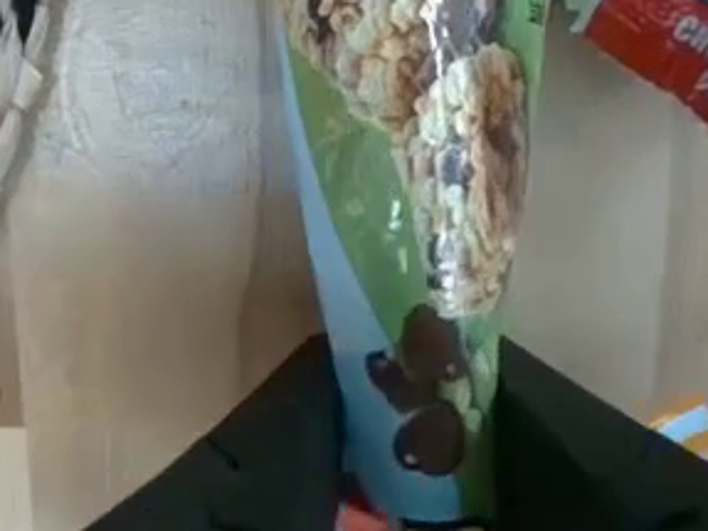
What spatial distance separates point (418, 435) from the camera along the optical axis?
0.09 meters

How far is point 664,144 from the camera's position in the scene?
102 millimetres

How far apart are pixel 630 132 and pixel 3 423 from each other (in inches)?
3.66

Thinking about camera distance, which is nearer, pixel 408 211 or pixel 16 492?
pixel 408 211

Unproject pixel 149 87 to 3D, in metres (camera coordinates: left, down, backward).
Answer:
(0.026, -0.023, -0.101)

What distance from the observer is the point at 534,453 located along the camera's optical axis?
0.08 meters

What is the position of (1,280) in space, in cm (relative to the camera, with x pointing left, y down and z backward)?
(4.7, 0.2, -10.7)

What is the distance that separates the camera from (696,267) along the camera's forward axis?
105mm

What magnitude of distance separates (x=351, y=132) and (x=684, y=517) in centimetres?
4.6

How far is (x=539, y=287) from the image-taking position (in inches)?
4.18

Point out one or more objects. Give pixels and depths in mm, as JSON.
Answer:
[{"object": "green granola bar", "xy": [410, 122], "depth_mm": 78}]

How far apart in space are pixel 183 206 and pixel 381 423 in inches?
1.54

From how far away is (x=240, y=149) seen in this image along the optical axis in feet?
0.34

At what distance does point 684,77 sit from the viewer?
8.8 centimetres

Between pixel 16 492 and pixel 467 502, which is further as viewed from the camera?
pixel 16 492

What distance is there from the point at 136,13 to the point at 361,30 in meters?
0.04

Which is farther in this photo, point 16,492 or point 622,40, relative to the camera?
point 16,492

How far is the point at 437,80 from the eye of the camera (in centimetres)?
7.7
